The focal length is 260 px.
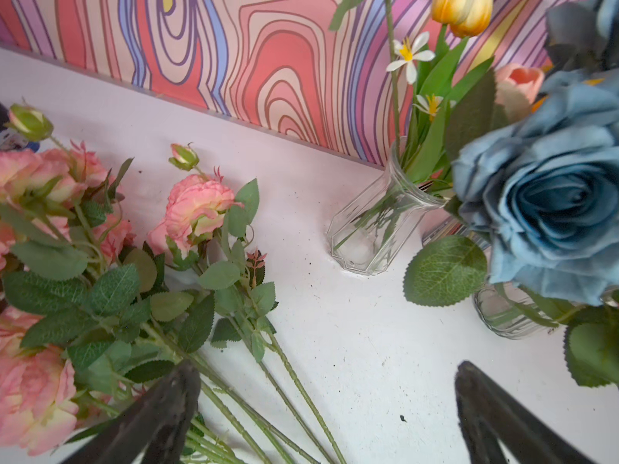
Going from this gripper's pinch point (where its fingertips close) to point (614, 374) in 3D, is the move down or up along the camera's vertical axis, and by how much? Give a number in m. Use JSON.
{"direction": "down", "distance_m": 0.025}

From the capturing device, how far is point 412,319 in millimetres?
393

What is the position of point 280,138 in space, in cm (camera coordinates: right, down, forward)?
(-5.5, -17.1, 50.5)

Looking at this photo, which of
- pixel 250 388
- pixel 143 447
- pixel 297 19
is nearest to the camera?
pixel 143 447

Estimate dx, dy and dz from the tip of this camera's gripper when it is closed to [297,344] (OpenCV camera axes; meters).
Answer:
(-0.019, 0.082, 0.230)

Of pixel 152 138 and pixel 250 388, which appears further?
pixel 152 138

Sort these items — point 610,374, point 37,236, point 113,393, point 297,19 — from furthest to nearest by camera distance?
point 297,19, point 113,393, point 37,236, point 610,374

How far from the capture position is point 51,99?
385mm

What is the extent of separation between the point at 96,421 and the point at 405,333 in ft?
1.175

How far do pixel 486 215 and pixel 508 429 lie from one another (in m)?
0.080

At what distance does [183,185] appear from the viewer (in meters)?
0.316

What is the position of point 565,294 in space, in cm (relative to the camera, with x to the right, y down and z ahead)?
(11.9, 2.7, 11.5)

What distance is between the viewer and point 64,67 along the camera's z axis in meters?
0.423

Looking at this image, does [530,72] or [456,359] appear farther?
[456,359]

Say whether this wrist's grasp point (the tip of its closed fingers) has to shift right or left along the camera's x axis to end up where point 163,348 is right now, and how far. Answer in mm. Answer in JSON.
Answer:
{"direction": "left", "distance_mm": 131}

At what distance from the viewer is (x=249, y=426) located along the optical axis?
0.895ft

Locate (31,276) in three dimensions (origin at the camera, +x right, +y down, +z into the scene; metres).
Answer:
(-0.206, 0.031, 0.204)

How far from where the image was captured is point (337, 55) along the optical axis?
0.416 m

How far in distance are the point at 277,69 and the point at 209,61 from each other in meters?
0.111

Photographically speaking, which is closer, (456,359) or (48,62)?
(456,359)

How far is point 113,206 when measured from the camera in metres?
0.264

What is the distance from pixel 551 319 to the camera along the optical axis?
0.524 feet

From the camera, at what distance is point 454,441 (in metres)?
0.325

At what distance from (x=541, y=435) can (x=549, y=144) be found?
8.8 centimetres

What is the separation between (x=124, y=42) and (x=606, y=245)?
586 mm

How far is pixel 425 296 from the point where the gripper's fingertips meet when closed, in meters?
0.093

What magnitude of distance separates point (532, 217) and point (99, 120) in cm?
51.7
